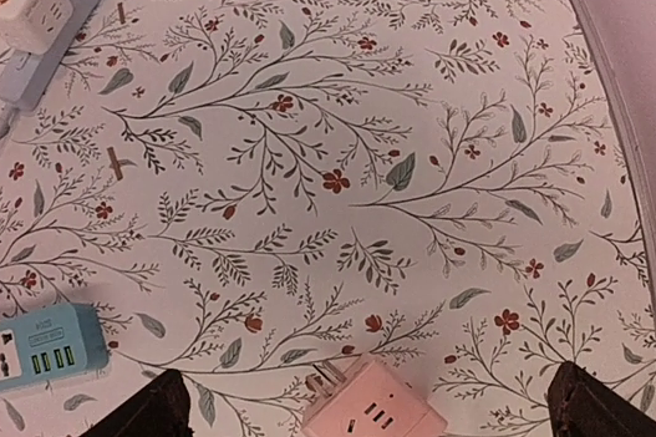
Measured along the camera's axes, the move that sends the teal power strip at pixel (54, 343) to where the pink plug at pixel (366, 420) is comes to 8.2 inches right, 0.7 inches down and 0.6 inches back.
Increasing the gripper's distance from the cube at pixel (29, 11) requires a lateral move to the right.
